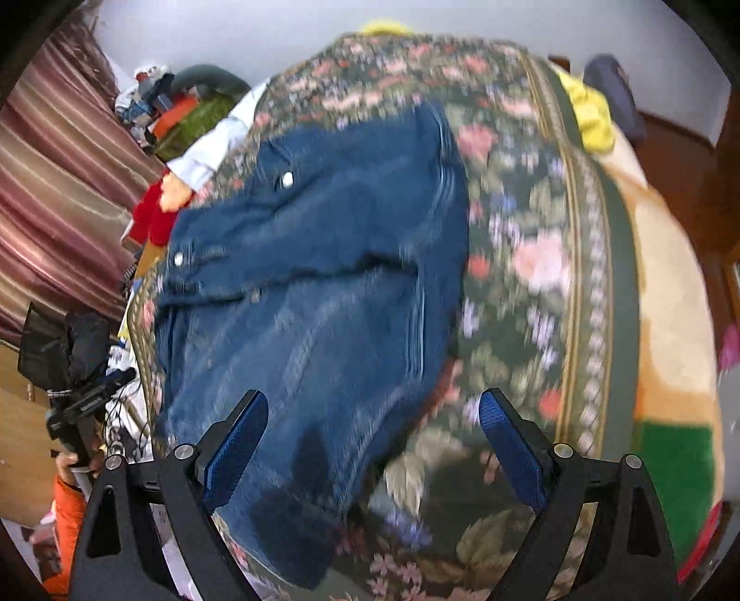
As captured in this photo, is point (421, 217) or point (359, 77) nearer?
point (421, 217)

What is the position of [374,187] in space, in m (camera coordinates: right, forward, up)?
(0.002, 0.280, 0.131)

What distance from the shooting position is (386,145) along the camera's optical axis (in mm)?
289

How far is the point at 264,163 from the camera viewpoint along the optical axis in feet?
1.31

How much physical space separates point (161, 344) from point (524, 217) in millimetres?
531

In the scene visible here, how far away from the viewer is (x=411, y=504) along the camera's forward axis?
0.13 meters

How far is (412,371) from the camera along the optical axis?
0.536ft

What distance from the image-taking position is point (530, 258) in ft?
0.68

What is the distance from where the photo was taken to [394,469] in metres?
0.14

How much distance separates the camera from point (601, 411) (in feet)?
0.44

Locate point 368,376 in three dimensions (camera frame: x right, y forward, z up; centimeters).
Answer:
(-0.3, 17.1, -4.0)

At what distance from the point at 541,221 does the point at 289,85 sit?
2.397ft

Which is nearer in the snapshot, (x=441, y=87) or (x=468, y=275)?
(x=468, y=275)

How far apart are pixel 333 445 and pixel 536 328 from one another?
15.8 centimetres

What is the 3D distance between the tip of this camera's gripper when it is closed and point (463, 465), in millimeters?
68

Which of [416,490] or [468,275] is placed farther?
[468,275]

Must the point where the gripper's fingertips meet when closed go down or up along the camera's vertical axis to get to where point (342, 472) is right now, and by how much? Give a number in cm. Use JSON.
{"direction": "down", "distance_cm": 4.7}

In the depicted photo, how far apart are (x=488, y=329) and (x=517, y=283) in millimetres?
50

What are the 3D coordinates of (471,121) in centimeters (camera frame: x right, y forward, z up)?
(11.7, 26.7, 22.6)

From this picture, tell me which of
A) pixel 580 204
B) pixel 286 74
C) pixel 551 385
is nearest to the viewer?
pixel 551 385

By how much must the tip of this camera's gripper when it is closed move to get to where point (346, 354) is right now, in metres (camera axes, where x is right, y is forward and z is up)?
(-0.019, 0.065, 0.007)

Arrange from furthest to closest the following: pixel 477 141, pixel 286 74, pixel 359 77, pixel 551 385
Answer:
pixel 286 74
pixel 359 77
pixel 477 141
pixel 551 385

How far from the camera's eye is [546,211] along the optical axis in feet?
0.69

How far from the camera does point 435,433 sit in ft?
0.48

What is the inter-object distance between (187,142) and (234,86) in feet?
1.45

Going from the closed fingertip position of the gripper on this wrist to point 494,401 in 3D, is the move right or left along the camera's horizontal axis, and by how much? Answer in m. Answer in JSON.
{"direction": "right", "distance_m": 0.044}

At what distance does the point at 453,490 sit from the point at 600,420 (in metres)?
0.11
